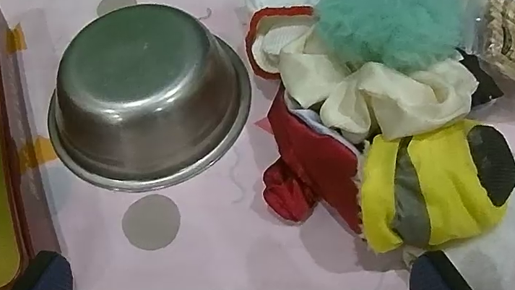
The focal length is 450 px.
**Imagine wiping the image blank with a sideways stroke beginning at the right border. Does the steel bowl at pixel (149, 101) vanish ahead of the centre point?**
no

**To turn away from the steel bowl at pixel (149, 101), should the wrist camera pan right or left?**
right

